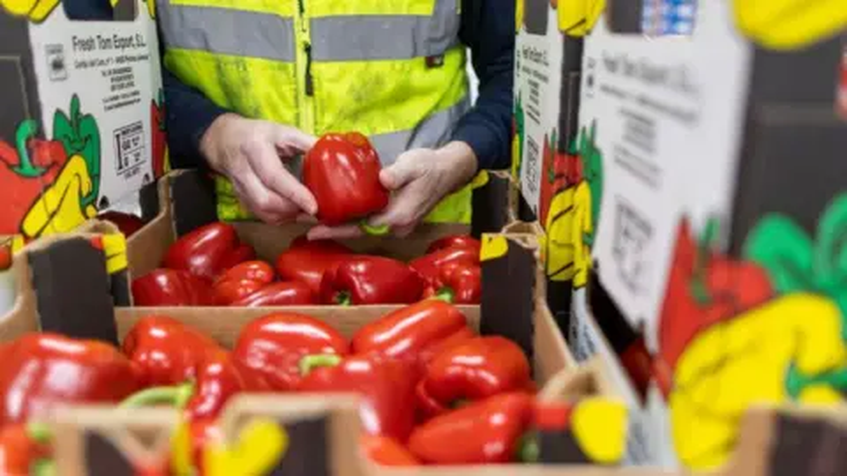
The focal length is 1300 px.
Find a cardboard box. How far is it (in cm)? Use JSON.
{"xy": [269, 242], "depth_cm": 108.1}
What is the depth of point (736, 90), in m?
0.565
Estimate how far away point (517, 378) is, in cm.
75.9
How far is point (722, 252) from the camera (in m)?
0.581
